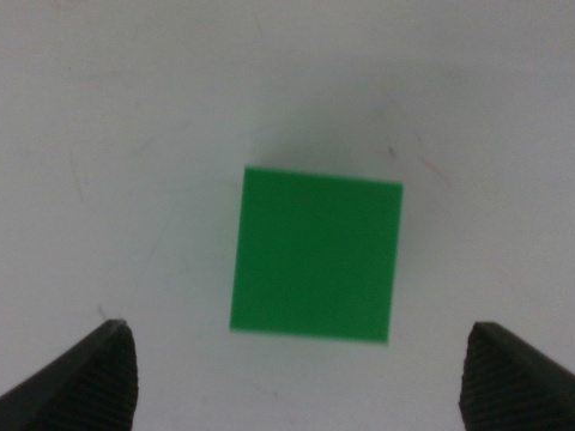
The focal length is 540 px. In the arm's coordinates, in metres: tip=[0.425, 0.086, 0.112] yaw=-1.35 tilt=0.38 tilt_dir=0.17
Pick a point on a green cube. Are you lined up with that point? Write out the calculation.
Green cube: pixel (316, 254)
Where the gripper would land: (290, 320)
Error right in the image ≈ 0.008 m
Error up in the image ≈ 0.020 m
Image right, in the arm's axes = (cos(yaw), sin(yaw)) = (cos(-1.35), sin(-1.35)) = (0.219, -0.976)
Image up, in the arm's axes = (-sin(yaw), cos(yaw)) = (0.976, 0.219)
Move = error right × image right + error up × image up = 0.008 × (0.219, -0.976) + 0.020 × (0.976, 0.219) = (0.021, -0.003) m
Goal = tip + move = (0.425, 0.086) + (0.021, -0.003) = (0.446, 0.083) m
Distance to move = √(0.021² + (-0.003)²) = 0.021 m
Lined up (within 0.02 m)? 0.021 ≥ 0.02, so no
